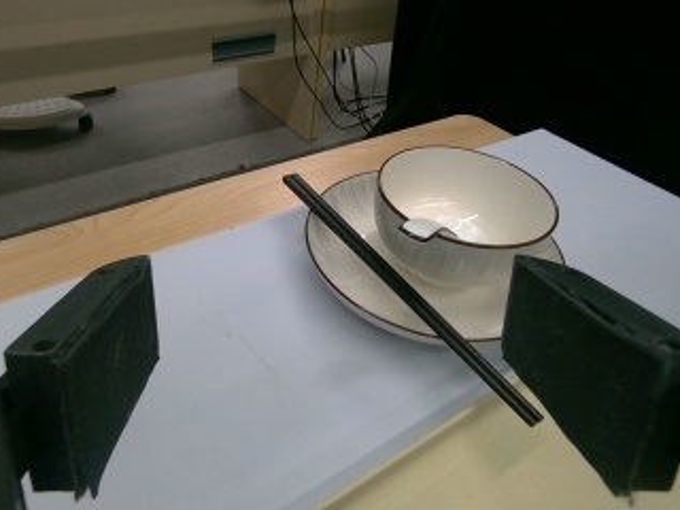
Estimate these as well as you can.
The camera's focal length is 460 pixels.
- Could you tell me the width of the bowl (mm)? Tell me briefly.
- The real width of the bowl is roughly 112 mm.
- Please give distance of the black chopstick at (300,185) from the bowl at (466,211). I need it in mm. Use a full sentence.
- The real-world distance between the black chopstick at (300,185) and the bowl at (466,211) is approximately 124 mm.
